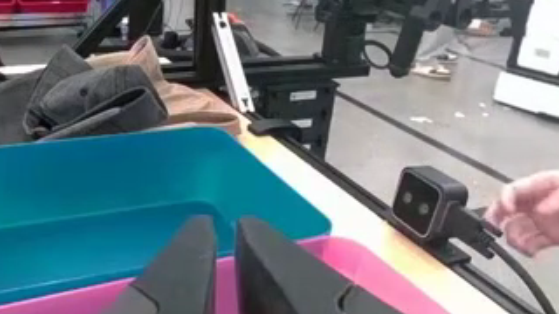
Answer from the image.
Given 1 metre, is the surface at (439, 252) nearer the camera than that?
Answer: Yes
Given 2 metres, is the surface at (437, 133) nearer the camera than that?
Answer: No
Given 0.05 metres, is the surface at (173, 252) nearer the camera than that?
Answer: No
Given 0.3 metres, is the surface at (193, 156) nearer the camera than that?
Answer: No
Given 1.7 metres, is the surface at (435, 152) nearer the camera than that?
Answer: No
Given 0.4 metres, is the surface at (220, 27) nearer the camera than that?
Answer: No
